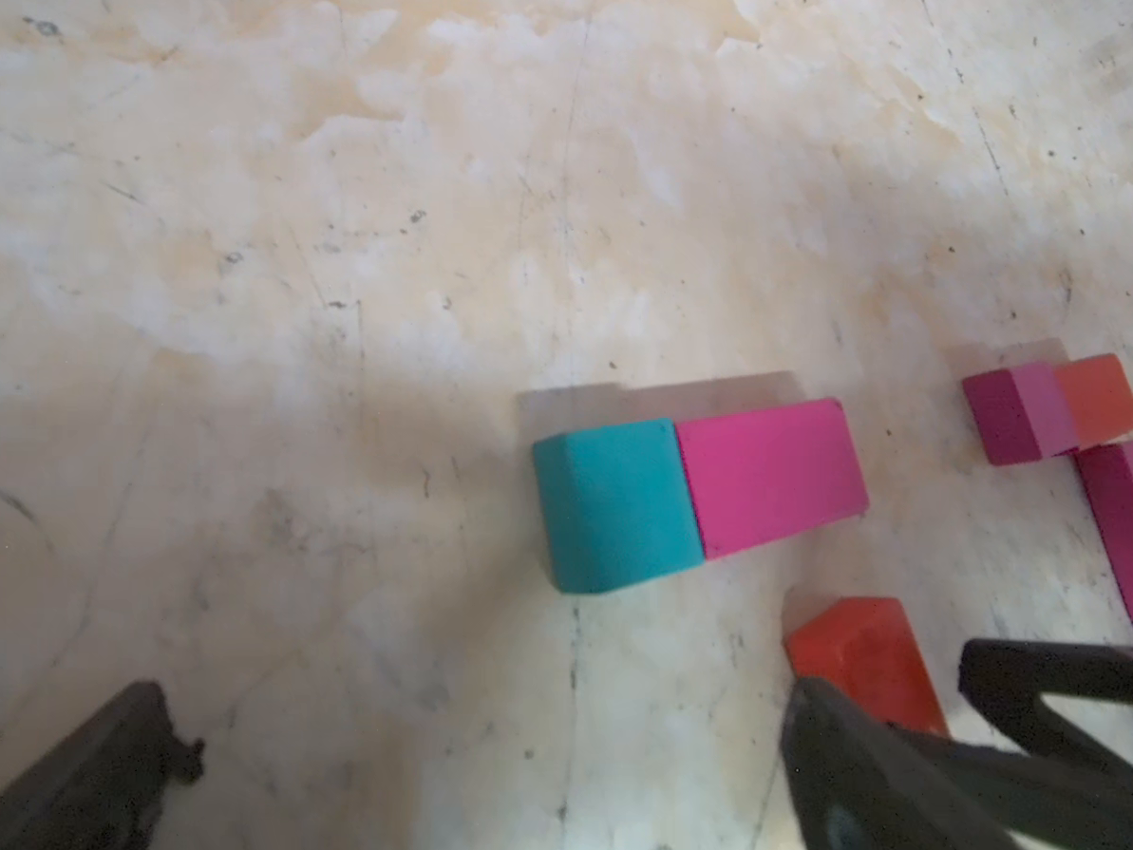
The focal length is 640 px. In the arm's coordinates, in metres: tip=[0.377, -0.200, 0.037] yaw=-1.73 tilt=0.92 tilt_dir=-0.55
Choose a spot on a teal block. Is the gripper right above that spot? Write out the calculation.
Teal block: pixel (611, 473)
Going straight down, the gripper lands at: (409, 694)
Error right in the picture ≈ 0.036 m
Error up in the picture ≈ 0.038 m
Picture right, in the arm's axes = (cos(yaw), sin(yaw)) = (cos(-1.73), sin(-1.73)) = (-0.159, -0.987)
Picture up, in the arm's axes = (-sin(yaw), cos(yaw)) = (0.987, -0.159)
Move = error right × picture right + error up × picture up = 0.036 × (-0.159, -0.987) + 0.038 × (0.987, -0.159) = (0.032, -0.042) m
New position = tip + move = (0.377, -0.200) + (0.032, -0.042) = (0.409, -0.242) m
Length of the move = √(0.032² + (-0.042)²) = 0.053 m
Lined up (within 0.02 m)? 0.053 ≥ 0.02, so no
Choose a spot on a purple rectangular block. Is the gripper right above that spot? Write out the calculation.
Purple rectangular block: pixel (1123, 478)
Going straight down, the gripper lands at: (409, 694)
Error right in the picture ≈ 0.274 m
Error up in the picture ≈ 0.056 m
Picture right, in the arm's axes = (cos(yaw), sin(yaw)) = (cos(-1.73), sin(-1.73)) = (-0.159, -0.987)
Picture up, in the arm's axes = (-sin(yaw), cos(yaw)) = (0.987, -0.159)
Move = error right × picture right + error up × picture up = 0.274 × (-0.159, -0.987) + 0.056 × (0.987, -0.159) = (0.012, -0.279) m
New position = tip + move = (0.377, -0.200) + (0.012, -0.279) = (0.389, -0.479) m
Length of the move = √(0.012² + (-0.279)²) = 0.279 m
Lined up (within 0.02 m)? 0.279 ≥ 0.02, so no
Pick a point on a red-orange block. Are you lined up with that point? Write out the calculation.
Red-orange block: pixel (1099, 394)
Going straight down, the gripper lands at: (409, 694)
Error right in the picture ≈ 0.265 m
Error up in the picture ≈ 0.084 m
Picture right, in the arm's axes = (cos(yaw), sin(yaw)) = (cos(-1.73), sin(-1.73)) = (-0.159, -0.987)
Picture up, in the arm's axes = (-sin(yaw), cos(yaw)) = (0.987, -0.159)
Move = error right × picture right + error up × picture up = 0.265 × (-0.159, -0.987) + 0.084 × (0.987, -0.159) = (0.041, -0.275) m
New position = tip + move = (0.377, -0.200) + (0.041, -0.275) = (0.418, -0.475) m
Length of the move = √(0.041² + (-0.275)²) = 0.278 m
Lined up (within 0.02 m)? 0.278 ≥ 0.02, so no
